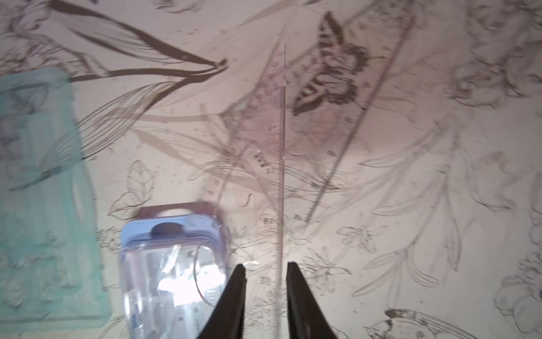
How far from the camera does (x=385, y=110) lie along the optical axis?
0.579 ft

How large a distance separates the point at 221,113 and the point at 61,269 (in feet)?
0.800

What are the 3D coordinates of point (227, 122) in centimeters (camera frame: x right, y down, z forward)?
(-3.8, -4.0, 18.8)

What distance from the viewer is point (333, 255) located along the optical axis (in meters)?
0.190

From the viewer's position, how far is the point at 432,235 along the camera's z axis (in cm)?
18.2

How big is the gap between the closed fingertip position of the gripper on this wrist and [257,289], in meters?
0.124

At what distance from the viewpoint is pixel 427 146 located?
0.176 meters

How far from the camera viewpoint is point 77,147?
0.201m

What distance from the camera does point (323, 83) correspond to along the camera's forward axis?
0.588ft

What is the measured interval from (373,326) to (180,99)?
0.949ft

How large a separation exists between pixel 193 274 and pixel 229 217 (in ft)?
0.233

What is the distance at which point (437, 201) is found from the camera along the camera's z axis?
0.588 feet

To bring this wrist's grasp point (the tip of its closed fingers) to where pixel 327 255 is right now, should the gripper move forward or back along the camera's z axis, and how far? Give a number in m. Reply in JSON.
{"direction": "forward", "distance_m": 0.095}

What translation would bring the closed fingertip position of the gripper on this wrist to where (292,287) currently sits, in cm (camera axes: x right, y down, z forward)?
(1.0, -0.4, -1.8)

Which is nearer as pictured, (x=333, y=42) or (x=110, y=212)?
(x=333, y=42)

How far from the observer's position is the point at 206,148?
191 mm

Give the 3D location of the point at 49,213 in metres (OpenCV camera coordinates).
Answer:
(-0.238, 0.049, 0.209)

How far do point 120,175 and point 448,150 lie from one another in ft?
1.060

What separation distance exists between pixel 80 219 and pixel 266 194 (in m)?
0.205

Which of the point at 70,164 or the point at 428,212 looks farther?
the point at 70,164

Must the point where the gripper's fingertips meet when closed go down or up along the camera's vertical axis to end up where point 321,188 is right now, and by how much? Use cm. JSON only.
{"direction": "up", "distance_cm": 3.0}

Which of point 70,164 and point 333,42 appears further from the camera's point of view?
point 70,164

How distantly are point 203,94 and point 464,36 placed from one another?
24.2 cm

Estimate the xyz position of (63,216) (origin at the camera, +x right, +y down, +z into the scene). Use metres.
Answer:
(-0.222, 0.052, 0.208)

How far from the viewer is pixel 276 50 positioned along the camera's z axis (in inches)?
7.08
